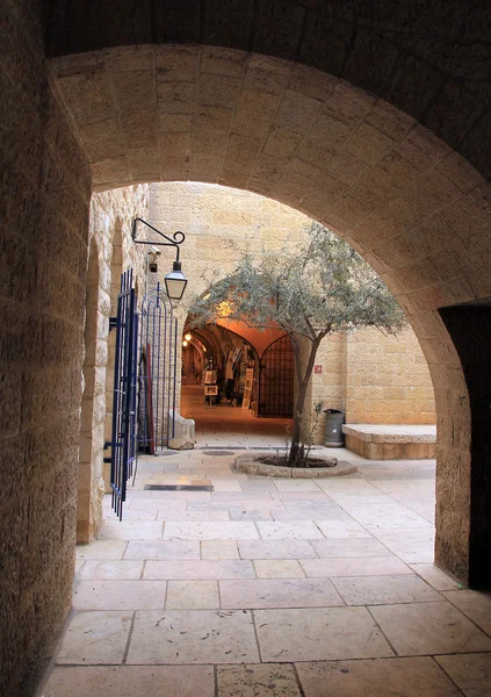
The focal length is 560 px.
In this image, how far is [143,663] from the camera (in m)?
2.49

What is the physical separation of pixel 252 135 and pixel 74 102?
0.86 m

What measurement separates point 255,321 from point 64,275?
5352mm

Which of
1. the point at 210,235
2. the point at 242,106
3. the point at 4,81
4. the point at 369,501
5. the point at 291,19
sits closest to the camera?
the point at 4,81

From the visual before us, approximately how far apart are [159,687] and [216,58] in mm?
2514

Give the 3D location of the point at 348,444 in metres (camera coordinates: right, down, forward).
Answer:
(1.80, 1.67, 9.73)

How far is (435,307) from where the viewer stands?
3416 mm

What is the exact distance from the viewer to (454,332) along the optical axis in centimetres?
339

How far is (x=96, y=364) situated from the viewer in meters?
4.23

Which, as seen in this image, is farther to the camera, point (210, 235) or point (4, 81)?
point (210, 235)

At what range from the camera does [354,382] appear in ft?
32.6

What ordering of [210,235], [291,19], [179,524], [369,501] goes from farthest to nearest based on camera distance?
[210,235] → [369,501] → [179,524] → [291,19]

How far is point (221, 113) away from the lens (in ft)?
8.47

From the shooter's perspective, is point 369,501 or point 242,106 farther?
point 369,501

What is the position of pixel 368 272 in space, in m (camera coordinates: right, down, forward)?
(1.73, -1.07, 7.87)

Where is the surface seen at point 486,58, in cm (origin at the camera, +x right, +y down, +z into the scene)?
(91, -110, 212)

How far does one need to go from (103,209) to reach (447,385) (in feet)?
9.44

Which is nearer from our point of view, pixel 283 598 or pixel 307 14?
pixel 307 14

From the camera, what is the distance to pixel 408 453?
28.7ft

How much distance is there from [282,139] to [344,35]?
28.3 inches

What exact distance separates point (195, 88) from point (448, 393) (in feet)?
8.07

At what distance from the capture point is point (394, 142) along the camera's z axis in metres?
2.37

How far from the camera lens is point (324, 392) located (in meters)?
10.1
